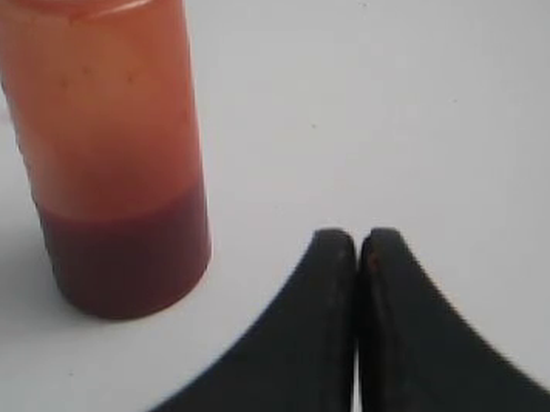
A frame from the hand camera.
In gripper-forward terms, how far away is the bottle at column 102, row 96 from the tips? around 15.6 centimetres
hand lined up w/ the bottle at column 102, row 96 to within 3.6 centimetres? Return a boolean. false
